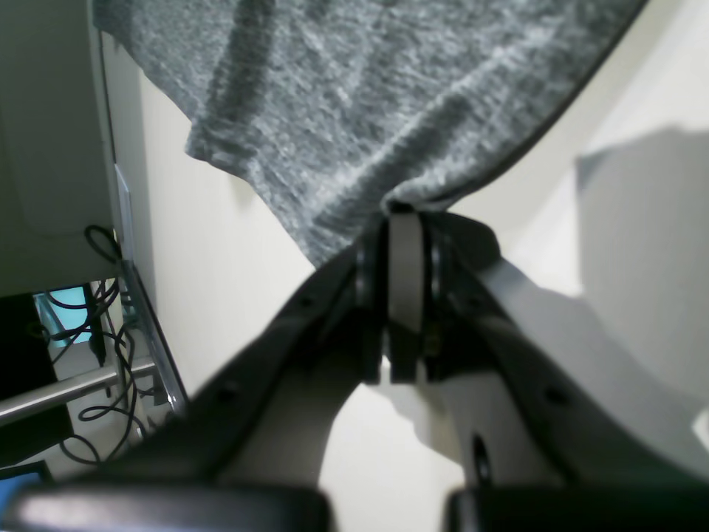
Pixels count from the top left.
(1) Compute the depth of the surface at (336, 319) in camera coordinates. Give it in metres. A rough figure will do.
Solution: 0.08 metres
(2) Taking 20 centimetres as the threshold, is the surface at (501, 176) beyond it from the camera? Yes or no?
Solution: no
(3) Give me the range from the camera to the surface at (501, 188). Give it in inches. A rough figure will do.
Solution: 4 inches
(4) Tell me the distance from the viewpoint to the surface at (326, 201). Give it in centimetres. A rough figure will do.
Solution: 17 centimetres
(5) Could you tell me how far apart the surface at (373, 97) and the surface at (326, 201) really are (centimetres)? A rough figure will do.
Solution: 5 centimetres
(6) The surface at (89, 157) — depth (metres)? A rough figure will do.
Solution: 0.63 metres
